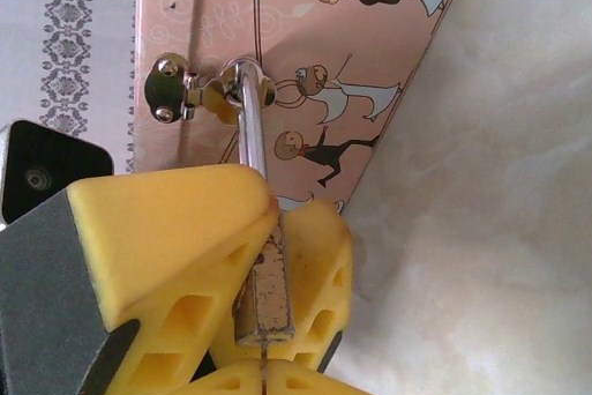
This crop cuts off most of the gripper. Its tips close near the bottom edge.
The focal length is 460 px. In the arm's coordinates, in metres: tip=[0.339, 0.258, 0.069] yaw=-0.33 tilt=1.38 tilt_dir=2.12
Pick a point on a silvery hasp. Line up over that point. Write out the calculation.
Silvery hasp: pixel (172, 86)
Spot straight below the gripper: (261, 383)
Gap right in the picture ≈ -0.027 m
Gap up in the picture ≈ 0.079 m
Picture right, in the arm's axes = (cos(yaw), sin(yaw)) = (cos(-0.33), sin(-0.33)) = (0.946, -0.324)
Picture up, in the arm's axes = (-sin(yaw), cos(yaw)) = (0.324, 0.946)
Move = gap right × picture right + gap up × picture up = -0.027 × (0.946, -0.324) + 0.079 × (0.324, 0.946) = (0.000, 0.083) m
New position = tip + move = (0.339, 0.258) + (0.000, 0.083) = (0.339, 0.341) m
Distance to move = √(0.000² + 0.083²) = 0.083 m
Lined up before the move (within 0.02 m)? 0.083 ≥ 0.02, so no
